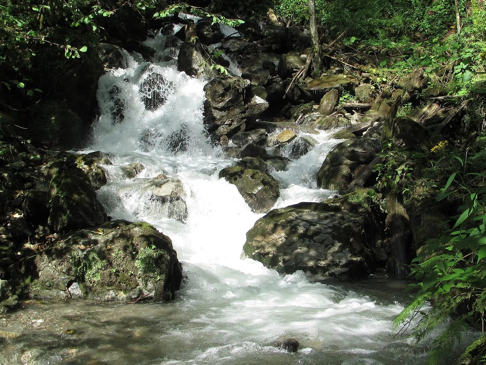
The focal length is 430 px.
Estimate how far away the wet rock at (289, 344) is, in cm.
428.5
